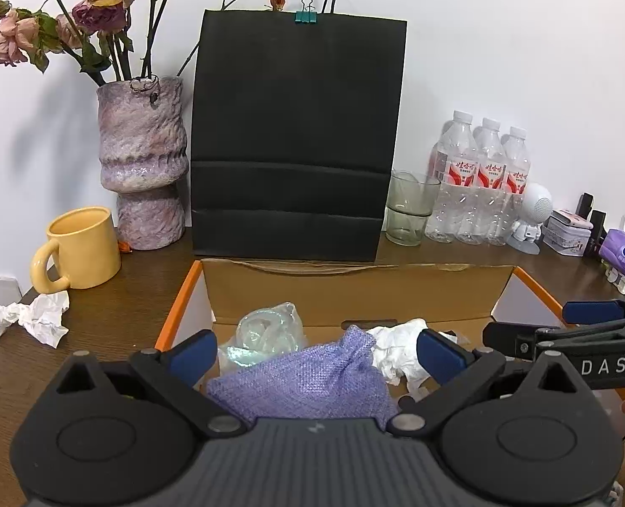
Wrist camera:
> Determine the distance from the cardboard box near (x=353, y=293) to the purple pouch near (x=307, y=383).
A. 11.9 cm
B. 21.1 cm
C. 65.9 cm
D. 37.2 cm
A.
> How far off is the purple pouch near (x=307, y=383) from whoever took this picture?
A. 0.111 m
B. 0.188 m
B.
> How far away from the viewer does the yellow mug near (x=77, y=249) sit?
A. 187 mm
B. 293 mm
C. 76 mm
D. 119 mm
B.
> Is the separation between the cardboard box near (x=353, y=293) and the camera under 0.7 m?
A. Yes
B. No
A.
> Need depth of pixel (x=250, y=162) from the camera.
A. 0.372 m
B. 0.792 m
A.
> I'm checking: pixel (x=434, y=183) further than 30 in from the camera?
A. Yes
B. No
B.
